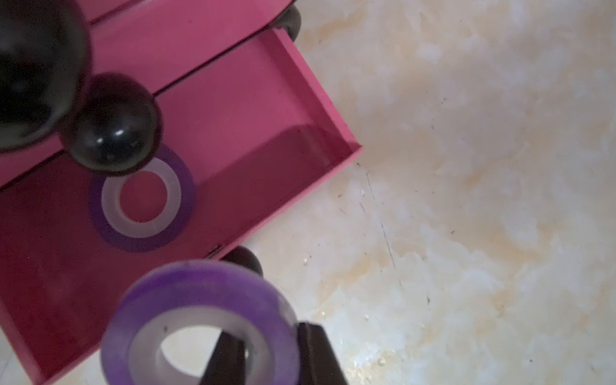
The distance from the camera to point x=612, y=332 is 244 mm.
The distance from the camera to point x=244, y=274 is 83 mm.
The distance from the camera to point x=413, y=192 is 219 mm.
